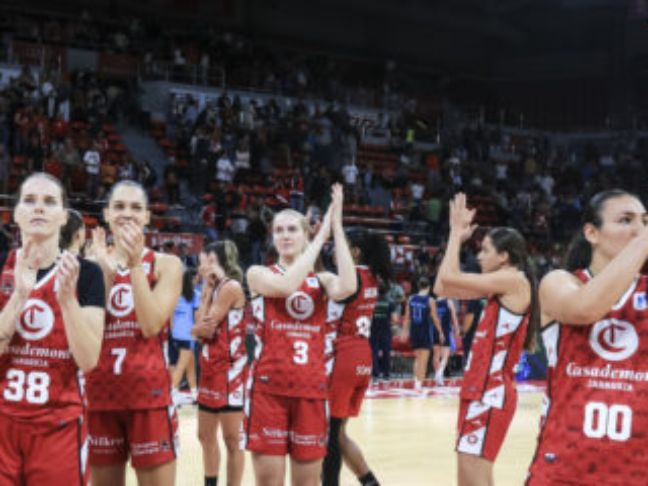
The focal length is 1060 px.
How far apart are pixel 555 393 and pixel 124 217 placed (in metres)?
1.84

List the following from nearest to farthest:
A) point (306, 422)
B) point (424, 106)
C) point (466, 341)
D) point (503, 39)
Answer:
point (306, 422) < point (466, 341) < point (424, 106) < point (503, 39)

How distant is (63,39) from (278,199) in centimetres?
803

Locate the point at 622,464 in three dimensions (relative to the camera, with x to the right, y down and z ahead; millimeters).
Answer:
(1008, 760, 3837)

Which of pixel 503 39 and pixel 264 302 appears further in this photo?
pixel 503 39

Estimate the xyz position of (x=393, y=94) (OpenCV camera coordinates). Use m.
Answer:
(2.04, -4.46, 32.48)

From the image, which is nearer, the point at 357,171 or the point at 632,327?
the point at 632,327

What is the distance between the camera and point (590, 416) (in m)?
3.89

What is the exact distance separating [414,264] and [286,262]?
52.0ft

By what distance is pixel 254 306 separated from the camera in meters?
6.17

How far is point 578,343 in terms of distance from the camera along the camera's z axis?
3.98m

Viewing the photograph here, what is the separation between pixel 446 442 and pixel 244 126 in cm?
1512

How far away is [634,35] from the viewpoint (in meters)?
37.4

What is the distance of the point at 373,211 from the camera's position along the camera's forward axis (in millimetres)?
24085

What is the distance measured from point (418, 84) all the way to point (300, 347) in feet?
107

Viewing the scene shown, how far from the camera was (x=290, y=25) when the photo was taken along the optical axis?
113ft

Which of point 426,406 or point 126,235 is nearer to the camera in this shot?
point 126,235

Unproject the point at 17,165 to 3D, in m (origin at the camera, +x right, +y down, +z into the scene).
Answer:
(-5.66, -1.45, 19.09)

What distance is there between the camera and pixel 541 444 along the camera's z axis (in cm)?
401

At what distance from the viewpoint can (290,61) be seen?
3255 centimetres

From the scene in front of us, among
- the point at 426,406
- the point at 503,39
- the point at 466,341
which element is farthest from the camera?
the point at 503,39

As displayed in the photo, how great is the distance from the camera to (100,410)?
456 cm

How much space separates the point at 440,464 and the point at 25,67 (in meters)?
16.4
